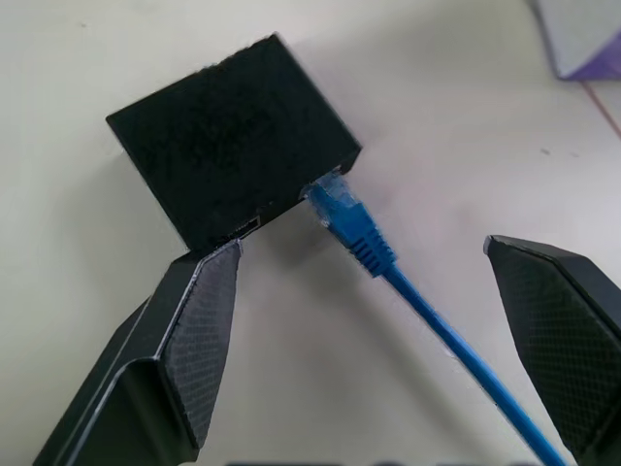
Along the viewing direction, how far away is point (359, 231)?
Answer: 0.099 m
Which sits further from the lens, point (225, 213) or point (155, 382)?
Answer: point (225, 213)
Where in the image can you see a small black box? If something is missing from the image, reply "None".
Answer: (234, 136)
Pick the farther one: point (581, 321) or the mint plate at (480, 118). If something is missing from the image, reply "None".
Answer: None
